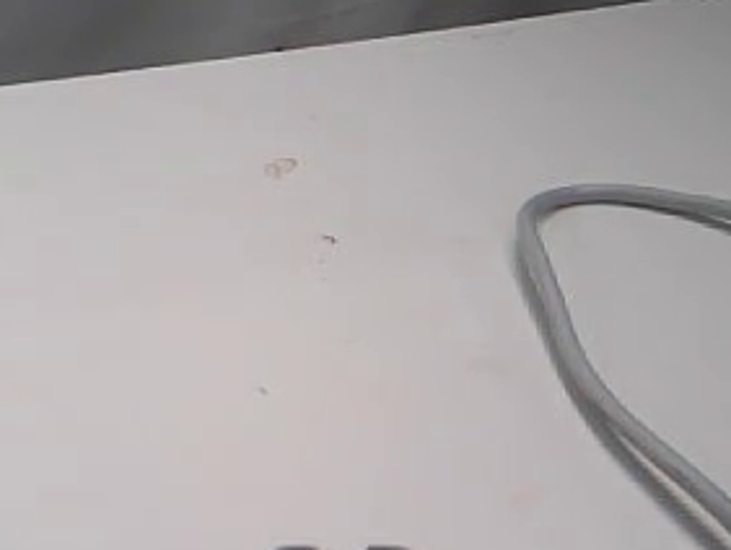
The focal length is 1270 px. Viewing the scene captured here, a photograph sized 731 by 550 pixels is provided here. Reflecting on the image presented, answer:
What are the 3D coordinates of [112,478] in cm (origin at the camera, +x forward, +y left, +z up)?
(39.8, 8.0, -6.4)

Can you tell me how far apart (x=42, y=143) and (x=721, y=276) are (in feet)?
1.035

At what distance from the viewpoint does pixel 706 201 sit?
20.01 inches

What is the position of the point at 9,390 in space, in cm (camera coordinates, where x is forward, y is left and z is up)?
(44.0, 12.4, -4.0)

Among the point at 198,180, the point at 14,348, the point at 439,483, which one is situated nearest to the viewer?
the point at 439,483

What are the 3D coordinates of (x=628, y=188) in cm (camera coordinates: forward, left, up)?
(52.3, -10.6, 3.5)

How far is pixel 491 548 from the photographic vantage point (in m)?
0.364

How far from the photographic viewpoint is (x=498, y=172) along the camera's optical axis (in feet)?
1.804

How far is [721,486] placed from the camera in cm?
38.3

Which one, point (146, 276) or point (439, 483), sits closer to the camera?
point (439, 483)

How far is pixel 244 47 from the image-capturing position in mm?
1014

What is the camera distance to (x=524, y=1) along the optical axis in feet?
3.453

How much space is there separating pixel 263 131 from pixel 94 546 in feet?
0.884

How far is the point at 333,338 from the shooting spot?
0.455 meters

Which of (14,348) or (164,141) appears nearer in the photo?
(14,348)

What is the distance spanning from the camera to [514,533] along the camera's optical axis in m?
0.370

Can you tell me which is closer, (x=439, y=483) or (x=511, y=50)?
(x=439, y=483)

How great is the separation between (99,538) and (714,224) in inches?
10.60

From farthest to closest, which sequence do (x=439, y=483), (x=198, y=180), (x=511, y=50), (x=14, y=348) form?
(x=511, y=50)
(x=198, y=180)
(x=14, y=348)
(x=439, y=483)

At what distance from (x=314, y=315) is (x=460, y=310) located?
0.174ft

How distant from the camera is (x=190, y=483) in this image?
394 mm

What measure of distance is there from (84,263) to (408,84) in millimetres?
201

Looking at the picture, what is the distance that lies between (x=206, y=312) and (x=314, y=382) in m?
0.062
